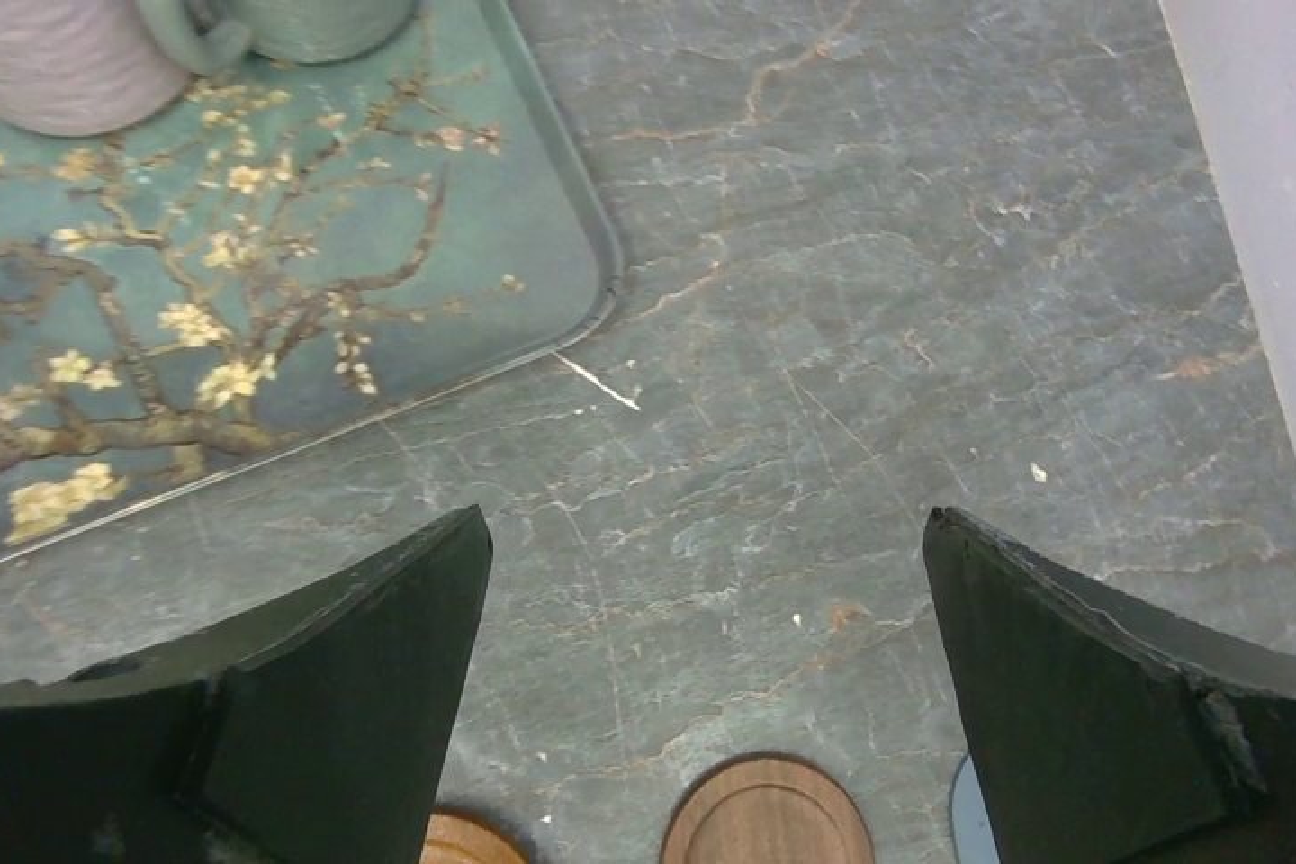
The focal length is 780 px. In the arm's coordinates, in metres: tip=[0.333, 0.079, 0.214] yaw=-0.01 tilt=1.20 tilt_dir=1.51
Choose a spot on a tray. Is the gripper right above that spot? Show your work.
Tray: at (252, 269)
Spot straight below the gripper: (653, 614)
Error right in the image ≈ -0.190 m
Error up in the image ≈ 0.153 m
Image right, in the arm's axes = (cos(yaw), sin(yaw)) = (cos(-0.01), sin(-0.01)) = (1.000, -0.010)
Image up, in the arm's axes = (-sin(yaw), cos(yaw)) = (0.010, 1.000)
Move = error right · image right + error up · image up = -0.190 · (1.000, -0.010) + 0.153 · (0.010, 1.000) = (-0.188, 0.155) m
Goal = tip + move = (0.333, 0.079) + (-0.188, 0.155) = (0.145, 0.234) m
Length of the move = √((-0.188)² + 0.155²) = 0.244 m
Lined up (within 0.02 m)? 0.244 ≥ 0.02, so no
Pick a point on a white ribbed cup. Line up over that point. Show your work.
White ribbed cup: at (62, 63)
Spot straight below the gripper: (653, 614)
Error right in the image ≈ -0.260 m
Error up in the image ≈ 0.221 m
Image right, in the arm's axes = (cos(yaw), sin(yaw)) = (cos(-0.01), sin(-0.01)) = (1.000, -0.010)
Image up, in the arm's axes = (-sin(yaw), cos(yaw)) = (0.010, 1.000)
Move = error right · image right + error up · image up = -0.260 · (1.000, -0.010) + 0.221 · (0.010, 1.000) = (-0.258, 0.224) m
Goal = tip + move = (0.333, 0.079) + (-0.258, 0.224) = (0.075, 0.303) m
Length of the move = √((-0.258)² + 0.224²) = 0.342 m
Lined up already (within 0.02 m)? 0.342 ≥ 0.02, so no
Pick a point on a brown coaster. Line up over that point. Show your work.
Brown coaster: at (765, 810)
Spot straight below the gripper: (653, 614)
Error right in the image ≈ 0.048 m
Error up in the image ≈ -0.080 m
Image right, in the arm's axes = (cos(yaw), sin(yaw)) = (cos(-0.01), sin(-0.01)) = (1.000, -0.010)
Image up, in the arm's axes = (-sin(yaw), cos(yaw)) = (0.010, 1.000)
Move = error right · image right + error up · image up = 0.048 · (1.000, -0.010) + (-0.080) · (0.010, 1.000) = (0.047, -0.080) m
Goal = tip + move = (0.333, 0.079) + (0.047, -0.080) = (0.380, -0.001) m
Length of the move = √(0.047² + (-0.080)²) = 0.093 m
Lined up already (within 0.02 m)? 0.093 ≥ 0.02, so no
